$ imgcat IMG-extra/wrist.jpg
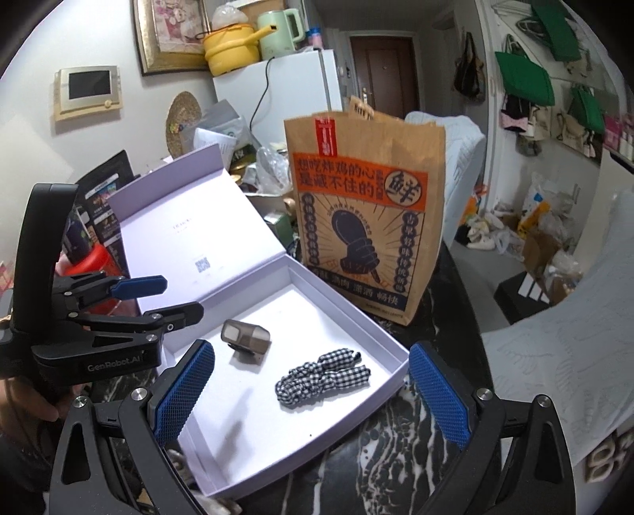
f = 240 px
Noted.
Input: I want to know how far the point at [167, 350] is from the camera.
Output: 28.0 centimetres
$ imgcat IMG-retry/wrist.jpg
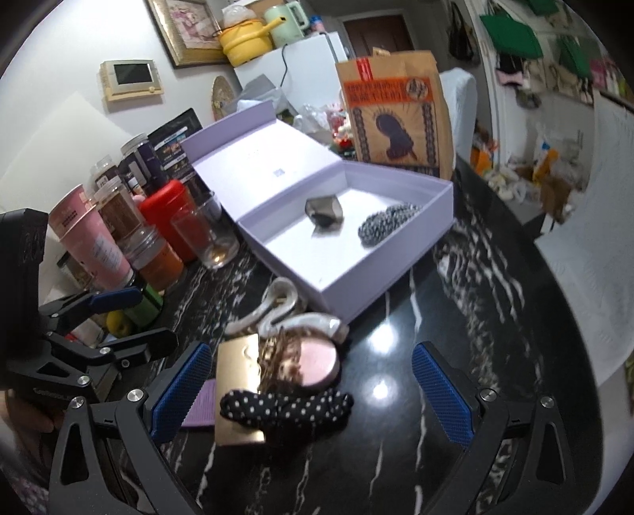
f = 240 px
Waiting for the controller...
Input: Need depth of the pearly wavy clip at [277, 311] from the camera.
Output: 23.1 centimetres
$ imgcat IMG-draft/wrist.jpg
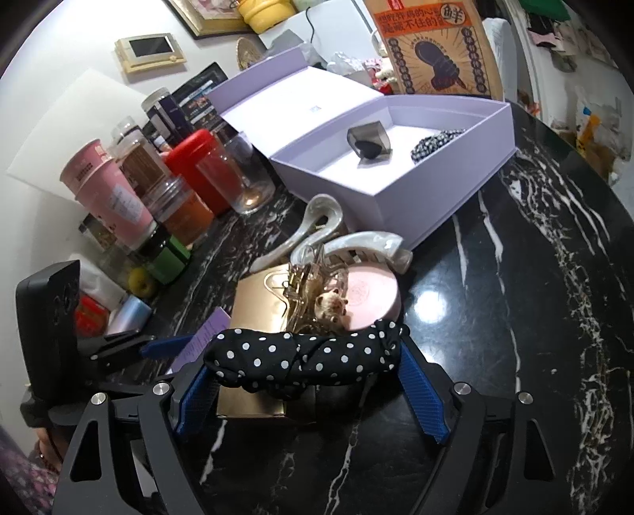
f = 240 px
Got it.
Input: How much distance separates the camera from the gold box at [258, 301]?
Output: 15.2 centimetres
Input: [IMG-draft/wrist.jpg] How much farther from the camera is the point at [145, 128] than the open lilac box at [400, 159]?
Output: 12.2 centimetres
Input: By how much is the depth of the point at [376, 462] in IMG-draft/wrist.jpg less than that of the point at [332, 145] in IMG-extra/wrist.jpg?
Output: 11.0 centimetres
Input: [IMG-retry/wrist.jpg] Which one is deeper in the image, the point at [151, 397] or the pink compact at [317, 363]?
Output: The pink compact at [317, 363]
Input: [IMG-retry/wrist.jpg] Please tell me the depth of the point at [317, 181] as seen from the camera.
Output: 40.3 centimetres
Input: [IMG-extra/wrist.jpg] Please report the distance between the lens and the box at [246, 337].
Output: 26.1 centimetres
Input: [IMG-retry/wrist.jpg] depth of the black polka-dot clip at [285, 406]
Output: 15.3 centimetres
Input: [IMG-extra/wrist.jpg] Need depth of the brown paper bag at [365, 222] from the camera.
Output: 24.0 centimetres
